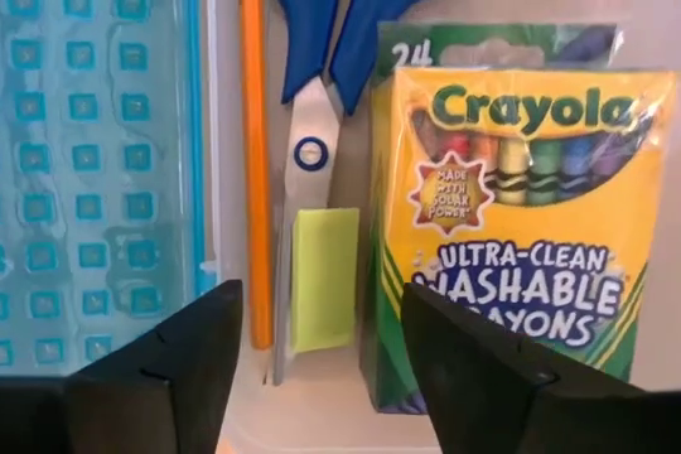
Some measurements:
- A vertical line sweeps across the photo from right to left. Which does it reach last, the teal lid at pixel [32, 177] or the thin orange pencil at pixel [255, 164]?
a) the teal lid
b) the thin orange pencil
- a
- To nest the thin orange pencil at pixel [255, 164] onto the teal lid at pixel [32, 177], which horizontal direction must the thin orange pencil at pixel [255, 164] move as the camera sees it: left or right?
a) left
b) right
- a
